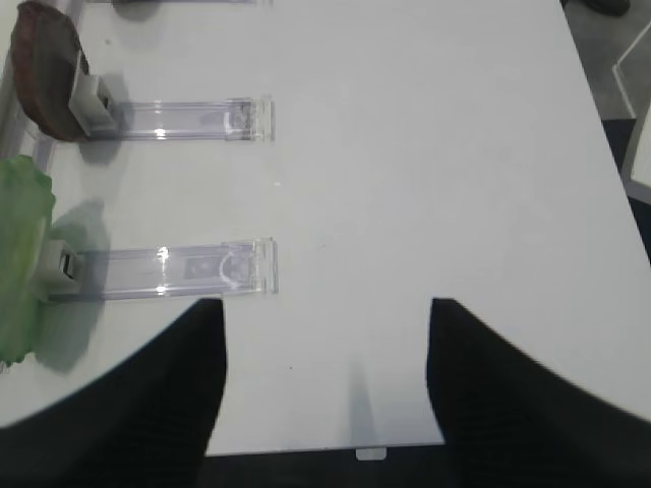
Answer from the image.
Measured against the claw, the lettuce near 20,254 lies left.
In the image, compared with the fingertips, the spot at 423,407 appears lower.
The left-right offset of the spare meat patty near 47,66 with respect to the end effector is 18cm left.
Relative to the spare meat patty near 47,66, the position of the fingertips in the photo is lower.
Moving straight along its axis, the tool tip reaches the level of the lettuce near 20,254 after 15cm.
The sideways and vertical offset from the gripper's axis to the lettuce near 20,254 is 17cm left and 5cm down.
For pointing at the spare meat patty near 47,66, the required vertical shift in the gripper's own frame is up.
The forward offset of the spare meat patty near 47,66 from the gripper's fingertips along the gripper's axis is 23cm.
